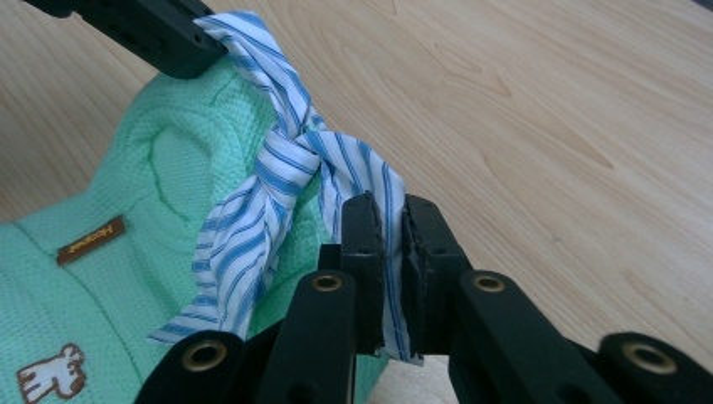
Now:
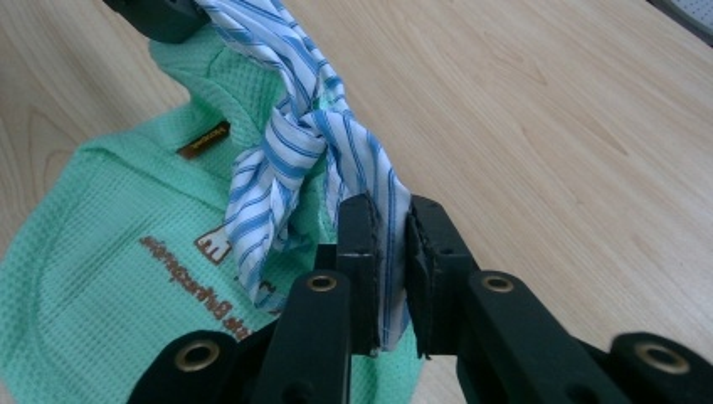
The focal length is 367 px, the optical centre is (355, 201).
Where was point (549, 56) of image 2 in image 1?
[512, 59]
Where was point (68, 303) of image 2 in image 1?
out of view
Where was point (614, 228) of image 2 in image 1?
[600, 265]
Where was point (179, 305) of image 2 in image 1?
out of view
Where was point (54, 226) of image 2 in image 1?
out of view
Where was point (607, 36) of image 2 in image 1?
[581, 20]
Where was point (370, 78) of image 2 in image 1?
hidden
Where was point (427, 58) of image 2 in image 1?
[369, 89]
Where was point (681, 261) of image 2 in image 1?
[687, 296]
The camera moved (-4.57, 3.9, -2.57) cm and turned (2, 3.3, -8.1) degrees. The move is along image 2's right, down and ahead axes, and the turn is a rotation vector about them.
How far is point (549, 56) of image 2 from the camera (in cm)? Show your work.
Same point in image 1: (512, 59)
Lens distortion: small
With the camera's turn undone = (512, 59) rotated by (-2, -3.3, 8.1) degrees = (503, 98)
Shift in x = 503 − 549 = -46 px
Pixels from centre = 503 − 355 = 148 px
Depth = (focal length × move right − pixels from centre × move ahead) / shift = (367 × (-4.57) − 148 × (-2.57)) / (-46) = (-1677.19 − (-380.36)) / (-46) = -1296.83 / (-46) = 28.2 cm
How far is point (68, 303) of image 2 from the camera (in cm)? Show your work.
Same point in image 1: out of view, so can't triangulate
Depth ≈ 14.6 cm
